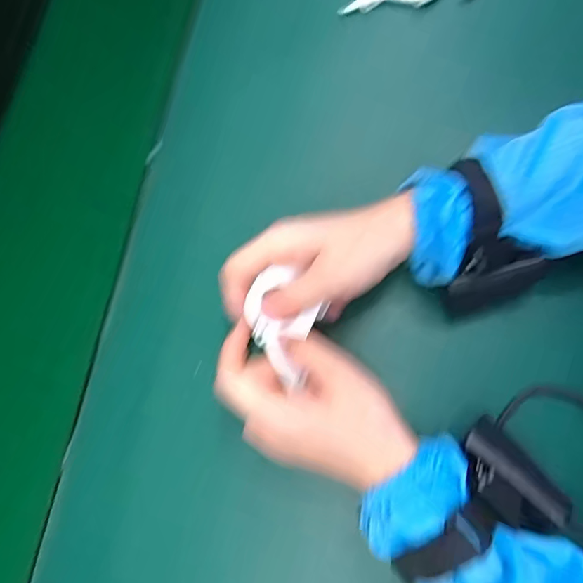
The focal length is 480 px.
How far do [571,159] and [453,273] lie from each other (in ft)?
0.350

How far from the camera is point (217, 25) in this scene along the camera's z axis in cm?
58.6

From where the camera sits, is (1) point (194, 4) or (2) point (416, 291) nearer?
(2) point (416, 291)

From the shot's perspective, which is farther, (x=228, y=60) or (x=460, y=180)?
(x=228, y=60)

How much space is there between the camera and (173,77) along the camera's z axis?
0.670 m

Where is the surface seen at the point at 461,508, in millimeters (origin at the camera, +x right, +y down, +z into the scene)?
(97, 122, 263)

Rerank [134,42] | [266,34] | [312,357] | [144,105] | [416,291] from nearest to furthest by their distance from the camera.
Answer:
[312,357] < [416,291] < [266,34] < [134,42] < [144,105]

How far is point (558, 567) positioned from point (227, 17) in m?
0.609

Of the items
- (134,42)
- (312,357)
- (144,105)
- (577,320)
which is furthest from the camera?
(144,105)

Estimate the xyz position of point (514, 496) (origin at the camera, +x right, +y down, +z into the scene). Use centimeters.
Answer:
(12.7, 11.6, 26.2)

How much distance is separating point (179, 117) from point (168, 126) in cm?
2.3

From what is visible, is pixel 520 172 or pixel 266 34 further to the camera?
pixel 266 34

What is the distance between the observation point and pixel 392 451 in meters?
0.268

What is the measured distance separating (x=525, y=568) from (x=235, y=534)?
0.572m

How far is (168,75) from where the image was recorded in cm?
66.9

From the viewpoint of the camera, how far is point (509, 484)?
26.5cm

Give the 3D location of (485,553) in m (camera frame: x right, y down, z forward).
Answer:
(0.107, 0.143, 0.254)

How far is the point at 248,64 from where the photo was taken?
2.042ft

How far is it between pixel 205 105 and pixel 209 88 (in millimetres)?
30

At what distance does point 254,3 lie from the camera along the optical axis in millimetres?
538

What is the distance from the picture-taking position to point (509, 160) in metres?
0.308

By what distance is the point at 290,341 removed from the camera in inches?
12.06

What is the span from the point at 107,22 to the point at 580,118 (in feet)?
1.855
